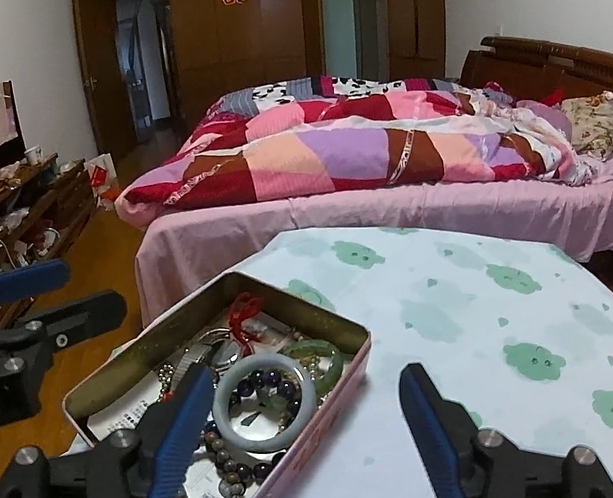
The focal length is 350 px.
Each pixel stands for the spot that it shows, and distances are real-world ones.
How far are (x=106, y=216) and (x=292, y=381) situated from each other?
92.22 inches

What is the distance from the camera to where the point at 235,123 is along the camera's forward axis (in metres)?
1.397

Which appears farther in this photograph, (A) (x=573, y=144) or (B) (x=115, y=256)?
(B) (x=115, y=256)

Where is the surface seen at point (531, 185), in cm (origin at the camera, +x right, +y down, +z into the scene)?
(75.9, -23.1, 100.1)

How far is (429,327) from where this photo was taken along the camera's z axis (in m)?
0.316

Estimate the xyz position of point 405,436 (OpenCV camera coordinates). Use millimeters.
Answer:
(74, 136, 224)

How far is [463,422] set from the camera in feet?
0.257

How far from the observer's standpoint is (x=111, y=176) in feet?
8.759

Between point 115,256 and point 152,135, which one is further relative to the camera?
point 152,135

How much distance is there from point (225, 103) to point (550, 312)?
192.2 centimetres

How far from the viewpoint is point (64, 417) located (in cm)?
84.1

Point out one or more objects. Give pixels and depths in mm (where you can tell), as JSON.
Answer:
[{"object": "green bracelet", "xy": [317, 352]}, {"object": "pale jade bangle", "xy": [266, 398]}, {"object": "open pink tin box", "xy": [312, 438], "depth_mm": 202}, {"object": "wardrobe", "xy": [266, 3], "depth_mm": 2599}, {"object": "cluttered low cabinet", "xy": [15, 220], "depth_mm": 1234}, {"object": "red knotted cord", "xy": [243, 318]}]

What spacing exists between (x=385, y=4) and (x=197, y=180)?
2.909m

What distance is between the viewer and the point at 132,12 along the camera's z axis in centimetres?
317.7

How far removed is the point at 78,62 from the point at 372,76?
2891 millimetres

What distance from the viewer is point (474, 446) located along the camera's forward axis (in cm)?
6.8

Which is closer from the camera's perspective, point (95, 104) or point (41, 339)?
point (41, 339)

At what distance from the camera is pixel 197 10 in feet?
8.280
